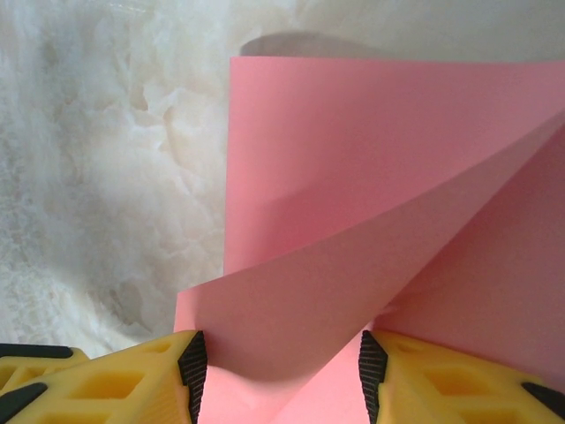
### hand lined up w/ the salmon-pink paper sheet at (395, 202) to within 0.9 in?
nope

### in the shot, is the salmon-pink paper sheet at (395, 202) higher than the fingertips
yep

